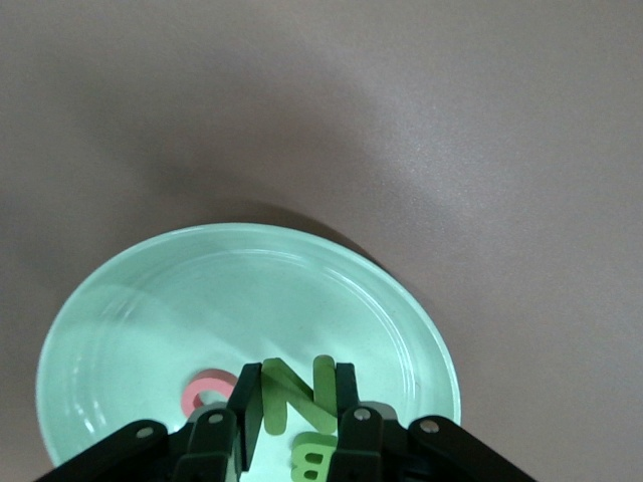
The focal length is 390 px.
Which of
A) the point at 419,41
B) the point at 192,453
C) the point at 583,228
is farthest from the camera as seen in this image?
the point at 583,228

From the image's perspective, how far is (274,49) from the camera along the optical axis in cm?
16.1

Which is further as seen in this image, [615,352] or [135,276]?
[615,352]

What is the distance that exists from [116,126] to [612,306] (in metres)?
0.250

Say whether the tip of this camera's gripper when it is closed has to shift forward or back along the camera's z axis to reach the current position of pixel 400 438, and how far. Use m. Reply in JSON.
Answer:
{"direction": "back", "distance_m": 0.052}

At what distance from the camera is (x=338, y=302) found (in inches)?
7.44

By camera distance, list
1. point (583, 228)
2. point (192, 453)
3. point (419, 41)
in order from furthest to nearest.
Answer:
point (583, 228)
point (419, 41)
point (192, 453)

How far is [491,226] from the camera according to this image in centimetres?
18.1

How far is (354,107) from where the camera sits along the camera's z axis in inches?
6.58

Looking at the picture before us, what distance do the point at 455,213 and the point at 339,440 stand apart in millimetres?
115

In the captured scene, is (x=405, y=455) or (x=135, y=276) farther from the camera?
(x=135, y=276)

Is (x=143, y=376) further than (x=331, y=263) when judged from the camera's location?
Yes

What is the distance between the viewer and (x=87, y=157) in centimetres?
17.4

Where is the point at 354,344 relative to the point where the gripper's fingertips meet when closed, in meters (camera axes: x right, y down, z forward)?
(0.026, -0.008, 0.031)

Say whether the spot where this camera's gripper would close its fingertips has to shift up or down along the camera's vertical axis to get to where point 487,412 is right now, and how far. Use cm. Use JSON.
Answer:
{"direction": "down", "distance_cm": 3.2}

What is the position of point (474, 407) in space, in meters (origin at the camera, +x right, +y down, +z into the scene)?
(0.081, 0.088, 0.207)

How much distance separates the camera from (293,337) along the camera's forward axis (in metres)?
0.195

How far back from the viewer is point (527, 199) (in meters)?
0.177

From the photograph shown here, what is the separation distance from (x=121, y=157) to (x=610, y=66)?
0.704 ft

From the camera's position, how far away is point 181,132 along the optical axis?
0.559 ft

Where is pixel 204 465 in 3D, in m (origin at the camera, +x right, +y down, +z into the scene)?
(-0.027, 0.051, 0.089)

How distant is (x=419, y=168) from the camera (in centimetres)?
17.4

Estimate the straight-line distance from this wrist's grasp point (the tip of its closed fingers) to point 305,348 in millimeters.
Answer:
33

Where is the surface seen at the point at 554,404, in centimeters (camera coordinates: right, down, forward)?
(12.3, 8.7, 20.6)

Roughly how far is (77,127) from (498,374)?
0.235 meters

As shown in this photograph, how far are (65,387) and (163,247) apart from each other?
0.090 meters

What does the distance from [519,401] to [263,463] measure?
0.143 metres
